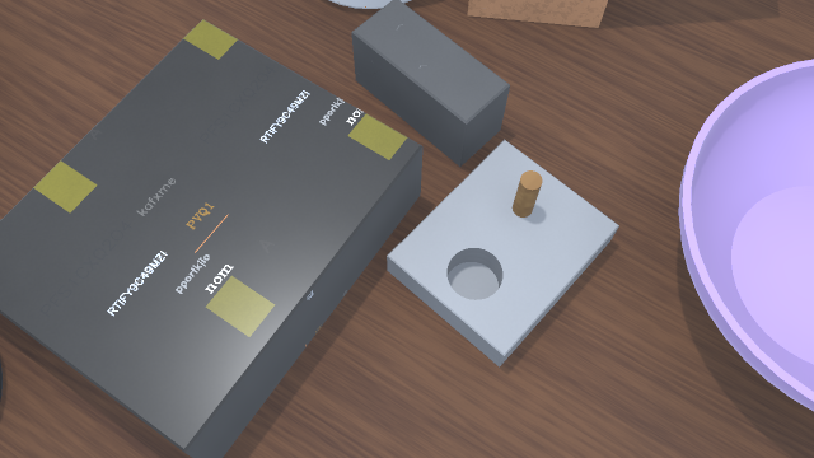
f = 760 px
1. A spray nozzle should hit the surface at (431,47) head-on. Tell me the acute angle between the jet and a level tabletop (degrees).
90
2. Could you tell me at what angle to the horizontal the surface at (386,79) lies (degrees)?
90
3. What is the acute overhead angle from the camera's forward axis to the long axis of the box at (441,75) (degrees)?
47
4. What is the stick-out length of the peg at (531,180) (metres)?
0.02
